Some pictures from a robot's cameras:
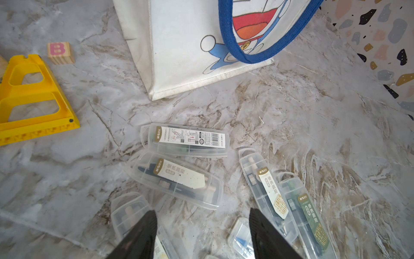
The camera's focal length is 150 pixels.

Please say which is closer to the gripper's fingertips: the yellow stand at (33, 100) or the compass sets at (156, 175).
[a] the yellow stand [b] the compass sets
b
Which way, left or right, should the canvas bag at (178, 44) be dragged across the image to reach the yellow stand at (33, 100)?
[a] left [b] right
a
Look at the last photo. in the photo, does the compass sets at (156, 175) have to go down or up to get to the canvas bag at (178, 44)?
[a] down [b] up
b
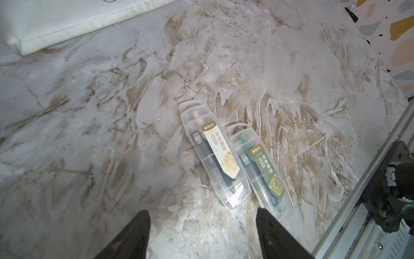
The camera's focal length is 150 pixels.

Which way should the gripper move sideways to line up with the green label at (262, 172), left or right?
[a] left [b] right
b
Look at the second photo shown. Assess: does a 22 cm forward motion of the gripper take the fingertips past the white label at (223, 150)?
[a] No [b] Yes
b
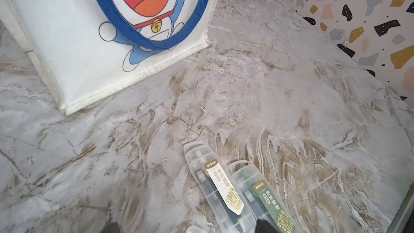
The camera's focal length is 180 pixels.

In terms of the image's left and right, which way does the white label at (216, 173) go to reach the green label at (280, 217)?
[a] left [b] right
b
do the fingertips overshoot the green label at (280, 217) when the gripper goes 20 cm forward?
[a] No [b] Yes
b
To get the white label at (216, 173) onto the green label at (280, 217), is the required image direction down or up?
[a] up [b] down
b
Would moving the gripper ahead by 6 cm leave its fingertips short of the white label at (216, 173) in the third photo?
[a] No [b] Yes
b
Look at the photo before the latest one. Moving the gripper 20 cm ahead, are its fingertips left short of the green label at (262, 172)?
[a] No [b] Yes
a
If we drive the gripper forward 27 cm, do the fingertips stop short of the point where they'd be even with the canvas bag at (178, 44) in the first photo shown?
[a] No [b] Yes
a
